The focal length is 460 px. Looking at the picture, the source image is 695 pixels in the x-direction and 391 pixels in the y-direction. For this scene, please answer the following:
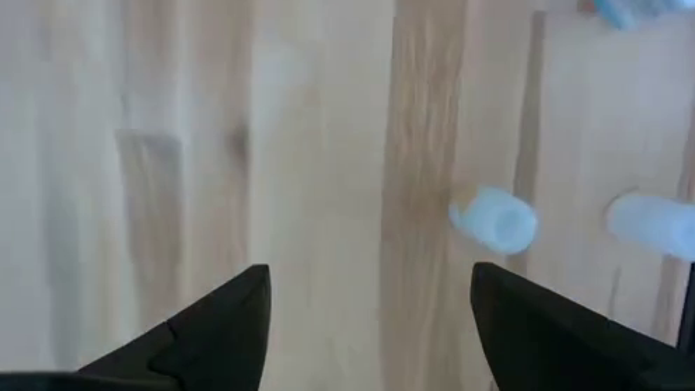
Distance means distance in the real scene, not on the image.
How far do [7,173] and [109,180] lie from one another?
62 millimetres

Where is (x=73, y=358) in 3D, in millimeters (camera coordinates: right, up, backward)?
(-186, -111, -296)

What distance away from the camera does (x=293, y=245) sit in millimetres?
301

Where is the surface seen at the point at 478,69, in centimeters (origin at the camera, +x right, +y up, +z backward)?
(8.4, 8.1, -29.7)

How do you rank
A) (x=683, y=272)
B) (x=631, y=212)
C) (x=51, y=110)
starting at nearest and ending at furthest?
(x=51, y=110)
(x=631, y=212)
(x=683, y=272)

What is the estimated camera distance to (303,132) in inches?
11.43

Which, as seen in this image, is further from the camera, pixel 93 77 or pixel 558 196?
pixel 558 196

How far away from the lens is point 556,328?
73mm

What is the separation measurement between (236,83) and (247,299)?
0.729ft

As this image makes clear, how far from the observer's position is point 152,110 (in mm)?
277

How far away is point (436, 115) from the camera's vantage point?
11.75 inches

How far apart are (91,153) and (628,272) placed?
1.236 feet

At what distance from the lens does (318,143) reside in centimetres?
29.3

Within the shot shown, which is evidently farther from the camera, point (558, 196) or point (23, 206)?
point (558, 196)

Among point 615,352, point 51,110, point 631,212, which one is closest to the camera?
point 615,352

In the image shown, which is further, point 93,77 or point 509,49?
point 509,49

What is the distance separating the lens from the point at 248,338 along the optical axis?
0.275 ft

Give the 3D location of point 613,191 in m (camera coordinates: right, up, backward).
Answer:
(0.184, 0.003, -0.322)

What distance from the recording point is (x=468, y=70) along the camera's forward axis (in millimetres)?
296

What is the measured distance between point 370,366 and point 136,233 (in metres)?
0.185

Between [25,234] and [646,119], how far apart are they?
0.418 m

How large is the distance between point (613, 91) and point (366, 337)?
235mm

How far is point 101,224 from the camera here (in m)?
0.284
